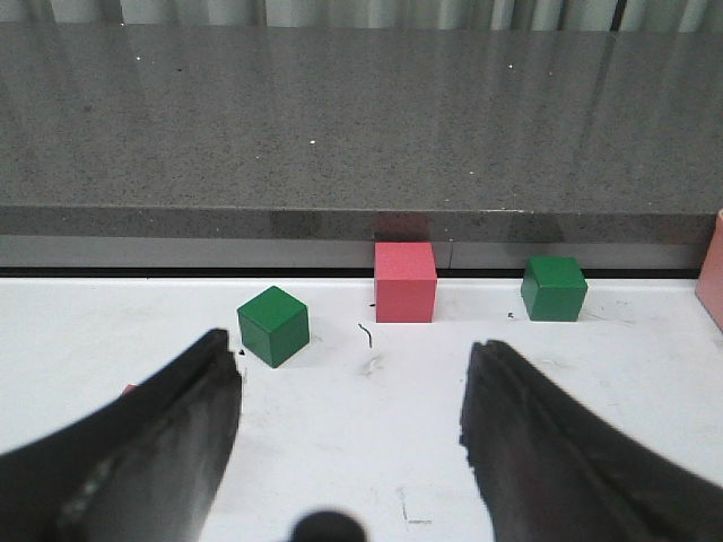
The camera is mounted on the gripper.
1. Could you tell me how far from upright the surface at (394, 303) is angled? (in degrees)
Around 2°
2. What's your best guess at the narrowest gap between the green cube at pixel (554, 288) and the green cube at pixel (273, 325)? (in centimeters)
Around 22.4 cm
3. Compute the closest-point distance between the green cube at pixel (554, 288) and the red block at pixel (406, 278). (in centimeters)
Around 9.7 cm
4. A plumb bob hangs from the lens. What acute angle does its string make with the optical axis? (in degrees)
Around 50°
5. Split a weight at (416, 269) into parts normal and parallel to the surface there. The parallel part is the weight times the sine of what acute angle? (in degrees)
Around 1°
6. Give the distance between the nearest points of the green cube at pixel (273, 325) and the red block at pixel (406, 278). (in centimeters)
Around 7.0 cm
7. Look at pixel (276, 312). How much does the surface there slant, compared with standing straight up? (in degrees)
Around 89°
